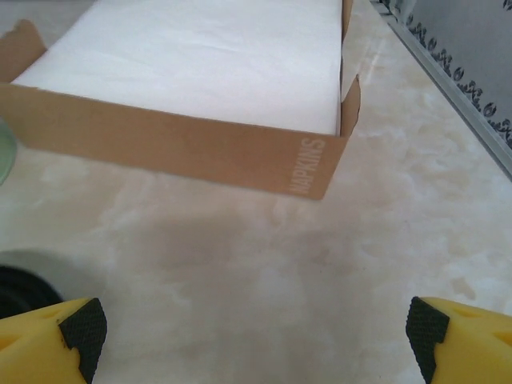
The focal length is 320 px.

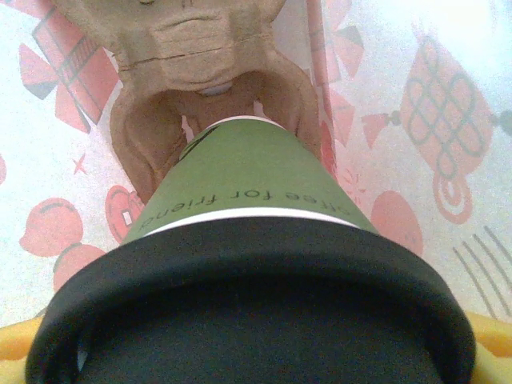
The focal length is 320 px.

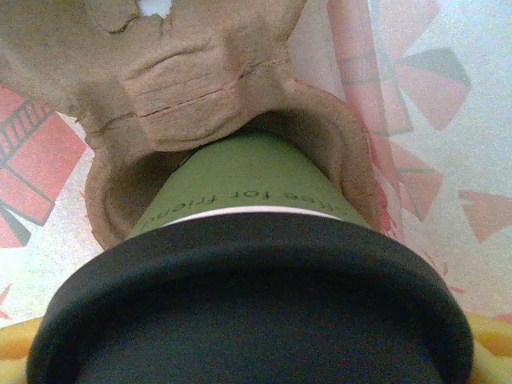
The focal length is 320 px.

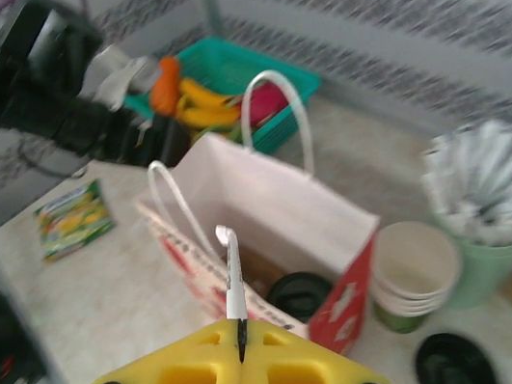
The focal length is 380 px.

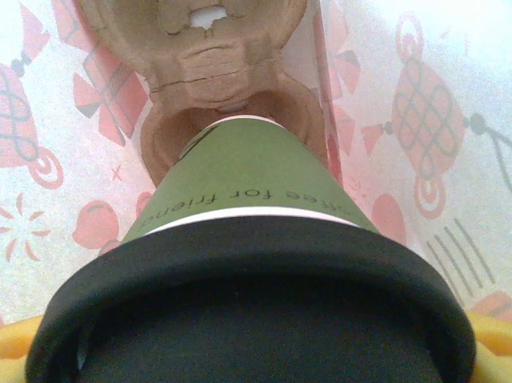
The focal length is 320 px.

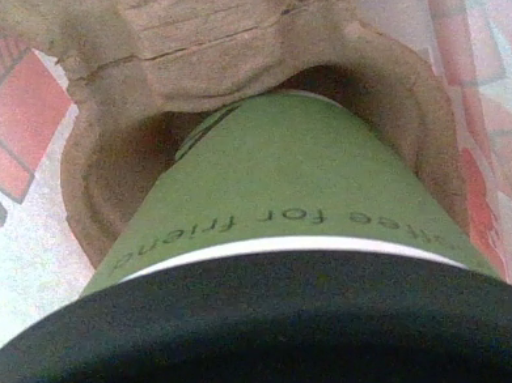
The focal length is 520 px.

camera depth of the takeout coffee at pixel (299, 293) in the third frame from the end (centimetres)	42.9
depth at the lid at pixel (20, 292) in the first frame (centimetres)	13.6
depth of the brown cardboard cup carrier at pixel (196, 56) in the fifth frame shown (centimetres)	15.3
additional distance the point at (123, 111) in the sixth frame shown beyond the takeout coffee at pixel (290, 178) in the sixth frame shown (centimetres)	6.1
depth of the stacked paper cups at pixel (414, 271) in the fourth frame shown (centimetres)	47.2
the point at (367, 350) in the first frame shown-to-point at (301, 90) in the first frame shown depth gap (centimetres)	4.5
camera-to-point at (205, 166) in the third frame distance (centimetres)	9.1
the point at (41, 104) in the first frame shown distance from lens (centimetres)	17.3
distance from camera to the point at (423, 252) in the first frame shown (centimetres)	18.8
